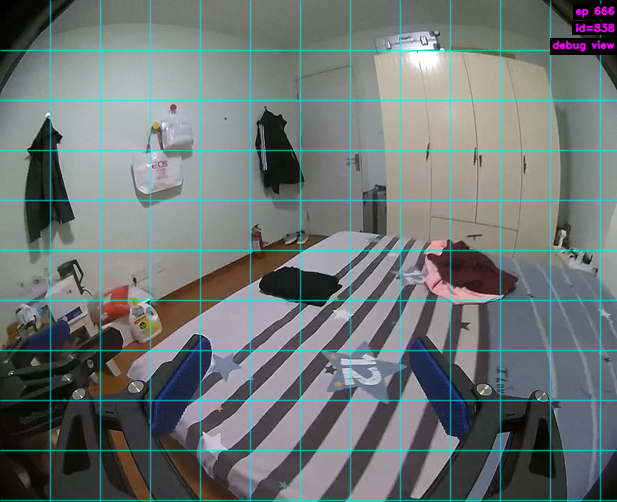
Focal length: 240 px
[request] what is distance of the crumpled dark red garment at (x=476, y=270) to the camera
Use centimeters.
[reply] 85.6
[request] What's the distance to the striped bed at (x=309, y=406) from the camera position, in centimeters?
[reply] 46.2
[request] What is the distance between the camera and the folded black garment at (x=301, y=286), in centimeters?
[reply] 93.0
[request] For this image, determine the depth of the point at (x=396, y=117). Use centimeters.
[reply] 166.0
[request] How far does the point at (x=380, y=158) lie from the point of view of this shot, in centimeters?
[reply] 242.5
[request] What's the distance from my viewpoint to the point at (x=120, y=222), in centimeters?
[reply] 142.7
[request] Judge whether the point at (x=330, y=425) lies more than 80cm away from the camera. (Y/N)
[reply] N
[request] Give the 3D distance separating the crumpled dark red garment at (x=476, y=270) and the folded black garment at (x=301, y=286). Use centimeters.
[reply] 77.1
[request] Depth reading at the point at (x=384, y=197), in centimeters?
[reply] 211.1
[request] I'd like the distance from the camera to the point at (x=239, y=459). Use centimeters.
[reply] 33.3
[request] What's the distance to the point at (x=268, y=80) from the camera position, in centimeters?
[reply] 228.6
